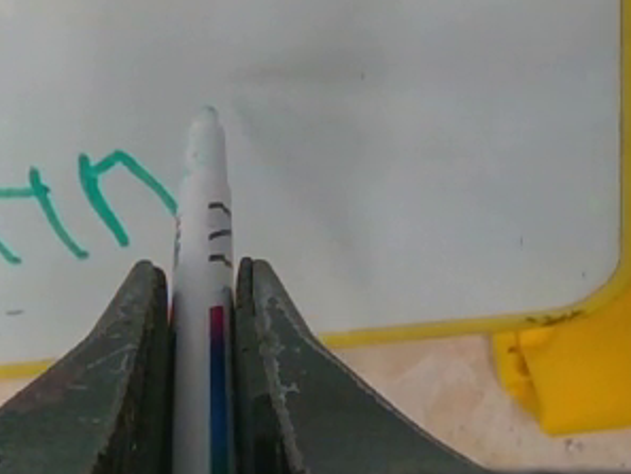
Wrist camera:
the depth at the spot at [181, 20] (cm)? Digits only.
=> 20.5
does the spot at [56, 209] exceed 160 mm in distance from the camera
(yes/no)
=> Yes.
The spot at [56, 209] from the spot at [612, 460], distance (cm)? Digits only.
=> 18.0
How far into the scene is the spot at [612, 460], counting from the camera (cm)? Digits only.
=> 28.9
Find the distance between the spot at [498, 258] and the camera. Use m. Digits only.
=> 0.254
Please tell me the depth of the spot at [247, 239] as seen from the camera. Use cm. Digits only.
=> 25.3
